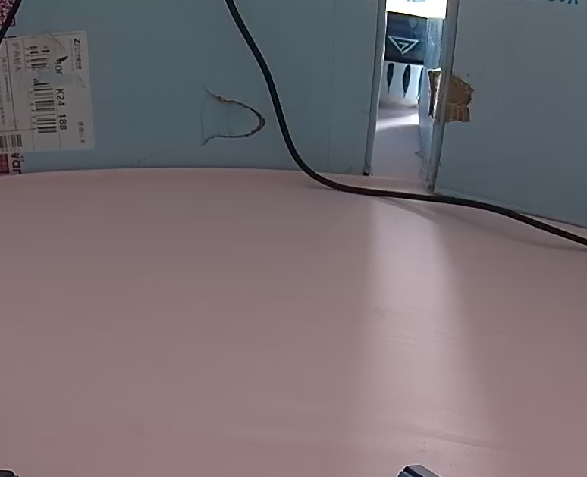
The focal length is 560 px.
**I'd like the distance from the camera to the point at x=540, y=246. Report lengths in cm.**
roughly 29.7cm

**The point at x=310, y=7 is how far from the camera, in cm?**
roughly 30.0cm

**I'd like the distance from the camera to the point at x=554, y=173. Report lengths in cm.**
roughly 31.6cm

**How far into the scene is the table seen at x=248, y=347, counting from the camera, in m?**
roughly 0.201m

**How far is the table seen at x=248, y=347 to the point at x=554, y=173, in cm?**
roughly 22.5cm

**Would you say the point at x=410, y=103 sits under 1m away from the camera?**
yes

